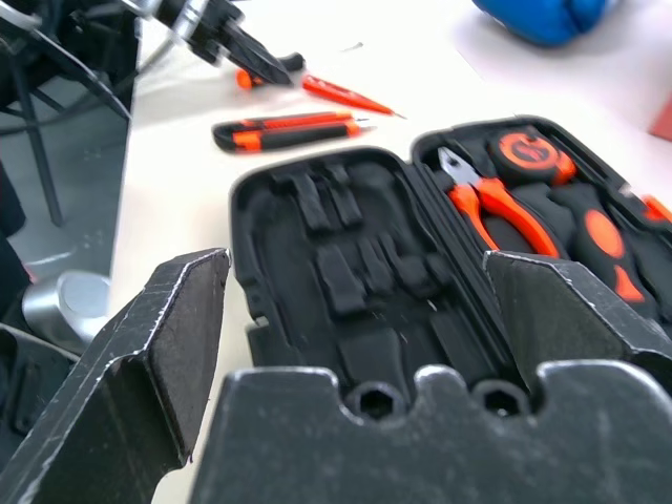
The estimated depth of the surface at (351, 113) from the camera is 41 cm.
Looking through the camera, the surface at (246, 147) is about 39 cm away.
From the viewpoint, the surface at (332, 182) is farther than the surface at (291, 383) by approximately 29 cm.
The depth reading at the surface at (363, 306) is 26 cm.
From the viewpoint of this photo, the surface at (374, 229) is 30 cm away.
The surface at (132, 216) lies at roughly 35 cm from the camera.
